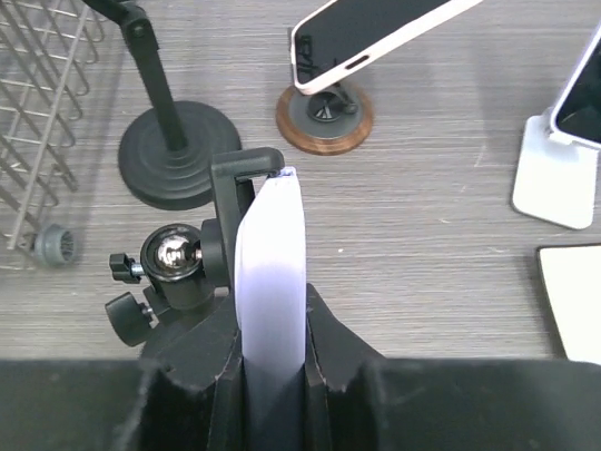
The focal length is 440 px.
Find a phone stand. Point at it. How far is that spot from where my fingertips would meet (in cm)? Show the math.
Where the fingertips would meet: pixel (276, 294), depth: about 14.9 cm
Phone stand: pixel (169, 143), depth: about 37.3 cm
Forward = object depth - fingertip depth = 37.3 - 14.9 = 22.4 cm
Right of the fingertips: about -9.6 cm
Down from the fingertips: about -10.3 cm
Total distance = sqrt(forward^2 + right^2 + down^2) = sqrt(22.4^2 + (-9.6)^2 + (-10.3)^2) = 26.5 cm
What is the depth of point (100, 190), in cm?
38.5
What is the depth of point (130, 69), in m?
0.445
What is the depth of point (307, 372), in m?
0.076
